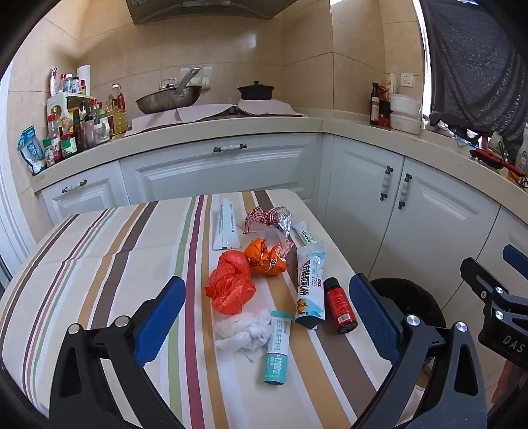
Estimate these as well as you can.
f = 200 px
Shove the checked ribbon located at x=264, y=216 away from the wok located at x=168, y=99: does it go right or left in this picture? -> right
If a horizontal line swept up the image from its bottom edge, which would it touch first, the orange crumpled wrapper located at x=264, y=257 or the wok located at x=168, y=99? -> the orange crumpled wrapper
With a depth crop keeping only points farther than some threshold, which of the white-blue pouch located at x=310, y=287 or the white sachet located at x=226, y=228 could be kept while the other is removed? -> the white sachet
Looking from the camera, should the label 'the small red bottle located at x=340, y=305 is on the left of the wok located at x=168, y=99' be rejected? -> yes
For an observer opposite the camera and looking at it, does the small red bottle located at x=340, y=305 appear to the left of the white sachet located at x=226, y=228? -> yes
